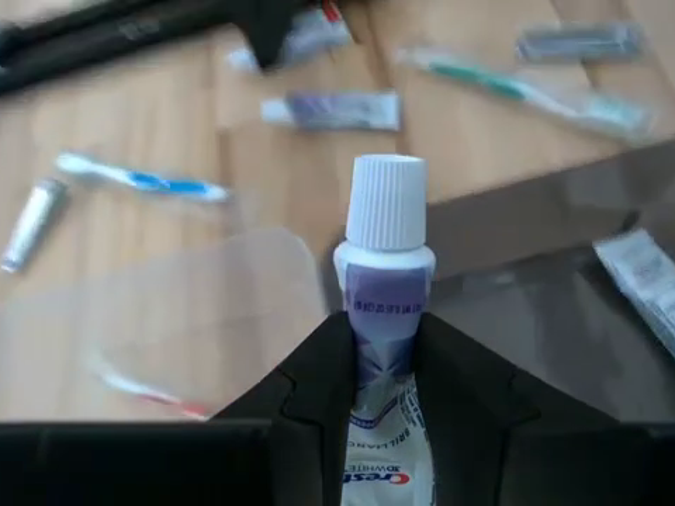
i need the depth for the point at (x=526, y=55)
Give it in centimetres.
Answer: 32.5 centimetres
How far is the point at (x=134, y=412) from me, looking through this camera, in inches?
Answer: 11.6 inches
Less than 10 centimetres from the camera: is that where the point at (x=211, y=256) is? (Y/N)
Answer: N
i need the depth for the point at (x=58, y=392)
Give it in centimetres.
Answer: 31.4 centimetres
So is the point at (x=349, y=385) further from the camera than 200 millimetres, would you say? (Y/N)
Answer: N
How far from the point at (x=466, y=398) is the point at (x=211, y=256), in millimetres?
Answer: 280 millimetres
